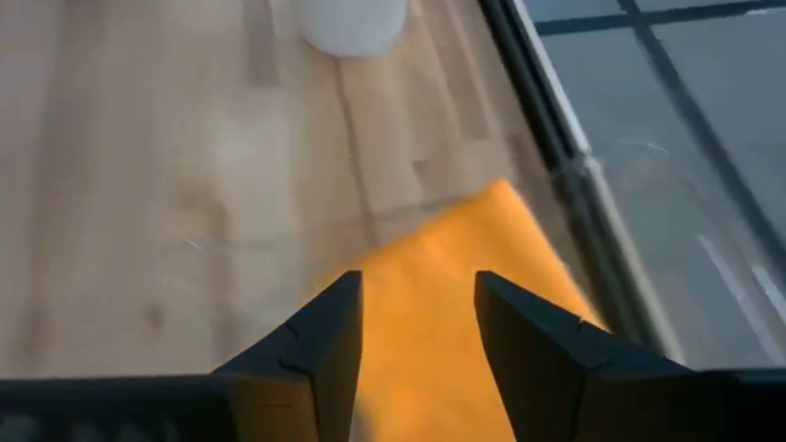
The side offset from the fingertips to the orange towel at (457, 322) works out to 3.0 centimetres to the right.
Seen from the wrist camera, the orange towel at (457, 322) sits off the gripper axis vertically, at 8.9 centimetres down.
